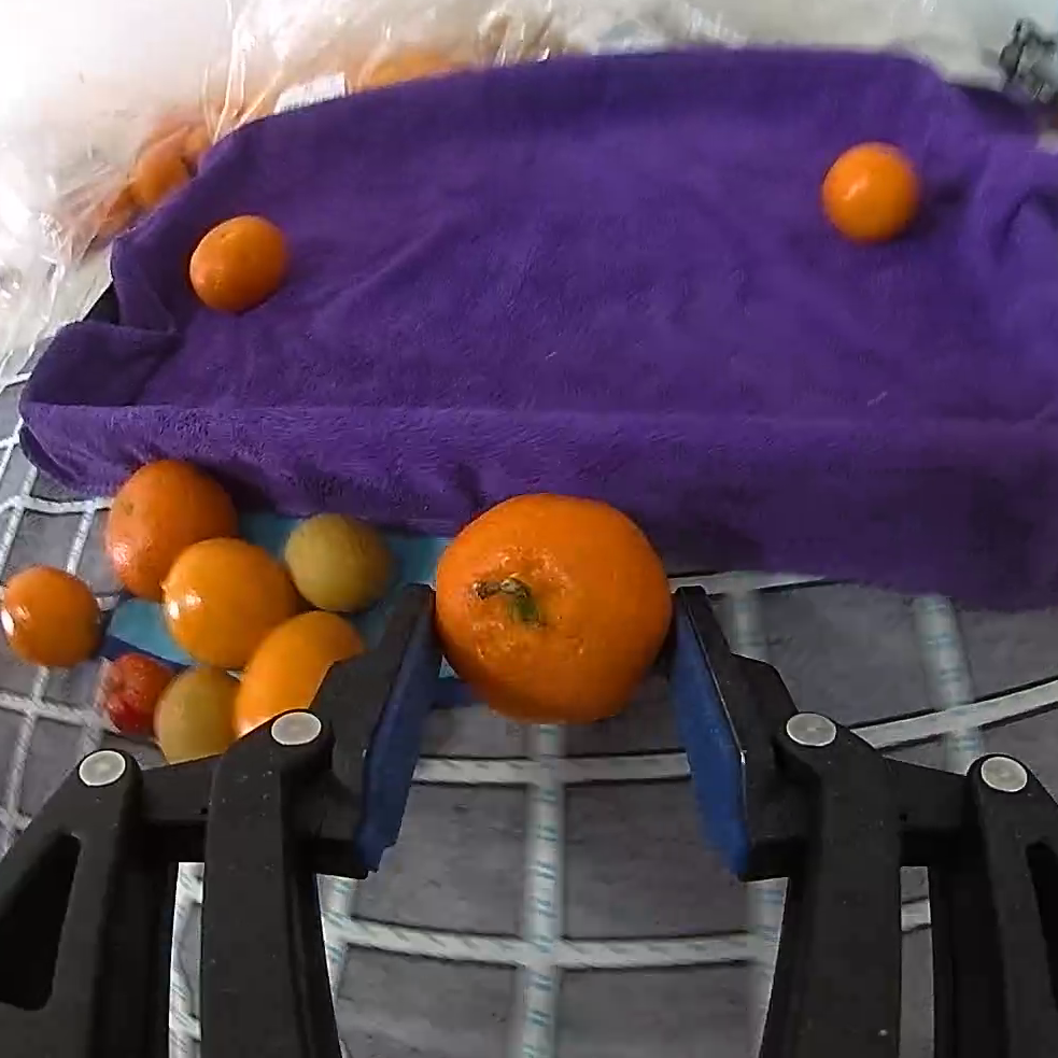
- Imagine looking back at the camera from the far side of the scene. Would the red fruit at x=136, y=694 be on your right or left compared to the large orange at x=554, y=607?
[A] right
[B] left
- A
- To guide a person at the camera from the large orange at x=554, y=607 to the red fruit at x=136, y=694, do I say go left or right?
[A] right
[B] left
- B
